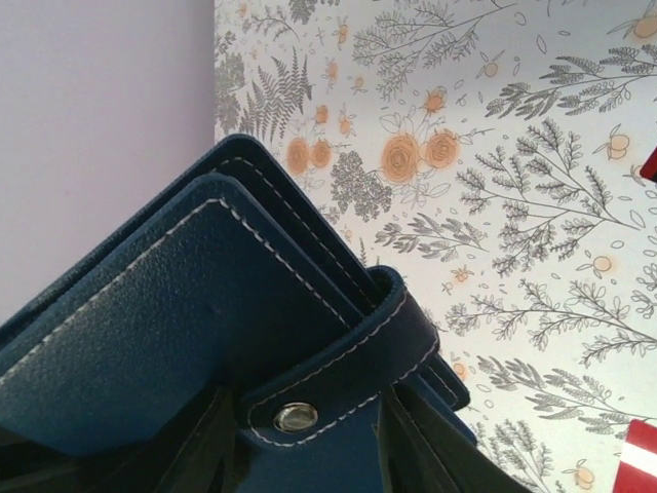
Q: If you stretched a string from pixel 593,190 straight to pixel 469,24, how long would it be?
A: 149 mm
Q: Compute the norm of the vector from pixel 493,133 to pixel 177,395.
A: 290 mm
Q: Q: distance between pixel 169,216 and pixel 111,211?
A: 588 mm
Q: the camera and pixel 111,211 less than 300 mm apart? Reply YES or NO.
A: NO
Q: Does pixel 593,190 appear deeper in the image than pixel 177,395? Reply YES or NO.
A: YES
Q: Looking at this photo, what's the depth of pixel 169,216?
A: 71 mm
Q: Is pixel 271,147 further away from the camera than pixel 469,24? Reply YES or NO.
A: YES
